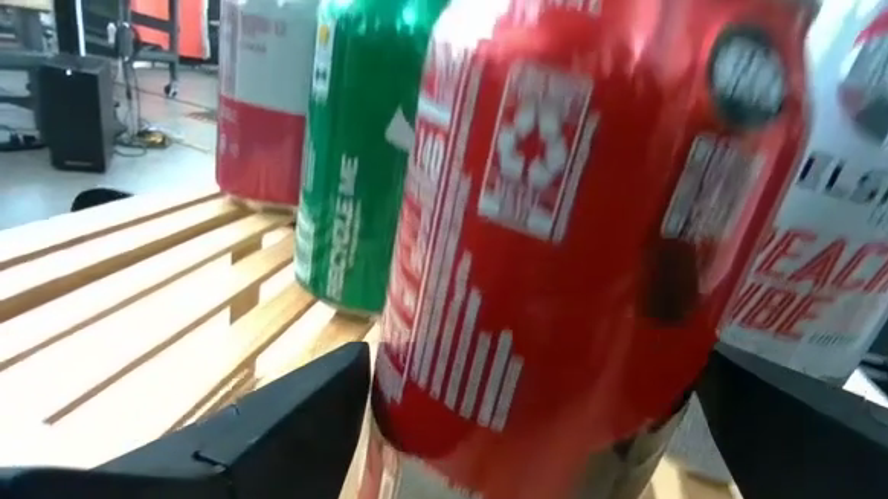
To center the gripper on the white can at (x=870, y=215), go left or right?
right

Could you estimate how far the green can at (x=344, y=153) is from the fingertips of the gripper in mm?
101 mm

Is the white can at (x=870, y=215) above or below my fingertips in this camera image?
above

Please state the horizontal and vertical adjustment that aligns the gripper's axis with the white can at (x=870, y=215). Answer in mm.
77 mm right, 30 mm up

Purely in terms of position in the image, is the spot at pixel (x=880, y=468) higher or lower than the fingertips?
lower

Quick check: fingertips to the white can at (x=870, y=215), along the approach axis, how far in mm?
15 mm

